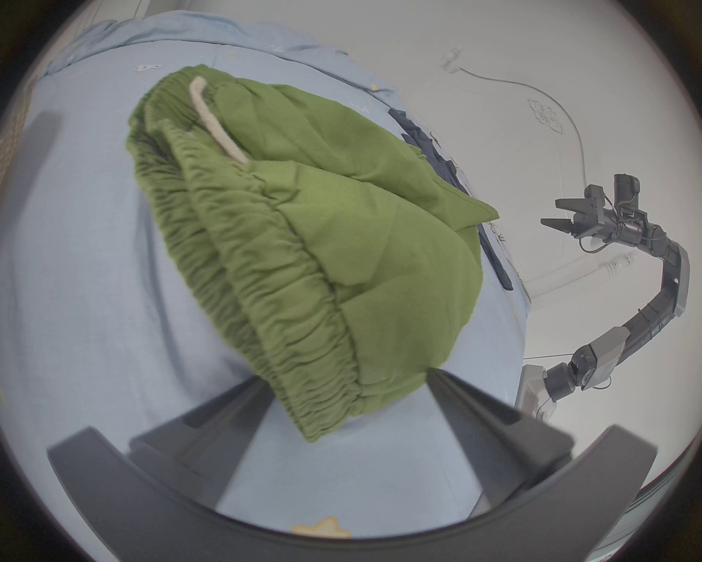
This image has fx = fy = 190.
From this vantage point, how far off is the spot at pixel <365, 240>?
The depth is 7.6 cm.
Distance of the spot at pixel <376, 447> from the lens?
Estimated at 8.8 cm.
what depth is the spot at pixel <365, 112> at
Maybe 34.7 cm.
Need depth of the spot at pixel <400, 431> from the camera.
Depth: 10.1 cm.
